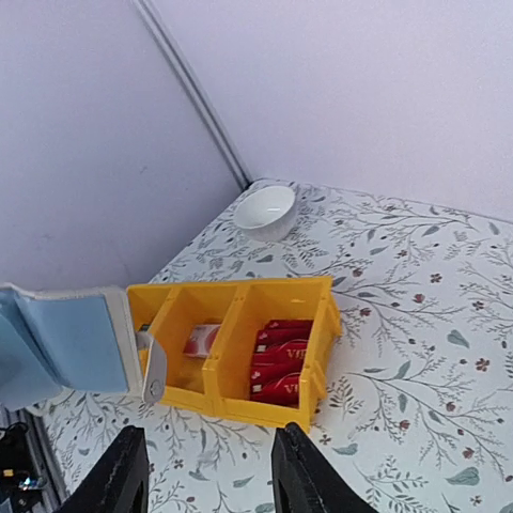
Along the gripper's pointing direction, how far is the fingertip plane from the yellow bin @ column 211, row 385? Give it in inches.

9.5

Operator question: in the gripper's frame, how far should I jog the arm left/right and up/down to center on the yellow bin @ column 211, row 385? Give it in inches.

right 0.3; down 8.8

